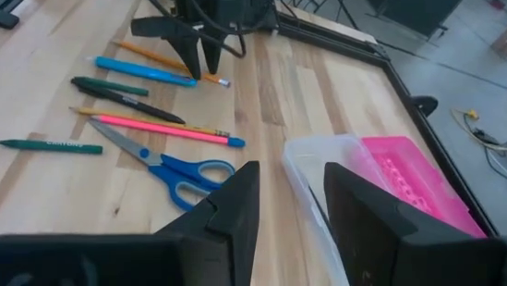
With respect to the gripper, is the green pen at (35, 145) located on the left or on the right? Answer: Easy: left.
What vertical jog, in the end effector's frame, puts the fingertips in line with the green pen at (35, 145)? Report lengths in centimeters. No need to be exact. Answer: You'd move 7 cm down.
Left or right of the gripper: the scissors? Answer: Left!
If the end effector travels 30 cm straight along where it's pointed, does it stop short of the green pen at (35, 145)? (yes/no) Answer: no
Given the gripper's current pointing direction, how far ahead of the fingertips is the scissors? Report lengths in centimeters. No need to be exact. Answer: I'd say 20 cm.
